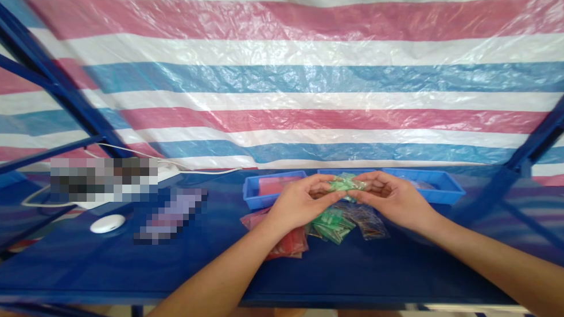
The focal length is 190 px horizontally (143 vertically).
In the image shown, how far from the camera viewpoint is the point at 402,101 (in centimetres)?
46.9

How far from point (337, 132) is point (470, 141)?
38.4cm

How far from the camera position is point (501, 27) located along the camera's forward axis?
334 millimetres

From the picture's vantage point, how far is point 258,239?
0.255 m

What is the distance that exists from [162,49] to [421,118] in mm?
654

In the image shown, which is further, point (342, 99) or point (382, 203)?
point (342, 99)

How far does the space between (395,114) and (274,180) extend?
0.405 meters

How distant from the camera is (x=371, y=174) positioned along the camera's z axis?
30.8 cm

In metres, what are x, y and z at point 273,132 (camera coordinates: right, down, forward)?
(-0.022, -0.098, 0.553)

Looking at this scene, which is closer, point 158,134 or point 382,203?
point 382,203

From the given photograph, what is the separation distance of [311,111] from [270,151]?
0.646 feet

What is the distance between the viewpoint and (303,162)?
1.935 feet

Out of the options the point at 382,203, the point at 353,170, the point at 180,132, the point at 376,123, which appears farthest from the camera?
the point at 180,132

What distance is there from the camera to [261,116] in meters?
0.527

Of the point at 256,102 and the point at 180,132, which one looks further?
the point at 180,132

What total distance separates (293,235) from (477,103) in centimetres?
58.9

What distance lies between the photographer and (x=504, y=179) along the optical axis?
46.8 centimetres

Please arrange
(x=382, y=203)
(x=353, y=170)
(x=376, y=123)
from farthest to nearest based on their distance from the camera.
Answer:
(x=376, y=123), (x=353, y=170), (x=382, y=203)

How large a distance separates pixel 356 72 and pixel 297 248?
52.0 cm

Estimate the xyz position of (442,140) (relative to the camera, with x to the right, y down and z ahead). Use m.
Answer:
(0.476, -0.072, 0.500)

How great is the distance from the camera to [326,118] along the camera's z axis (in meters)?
0.512

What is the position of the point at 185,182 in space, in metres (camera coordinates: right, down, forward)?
(-0.315, 0.107, 0.666)

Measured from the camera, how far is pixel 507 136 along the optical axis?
42.9 centimetres
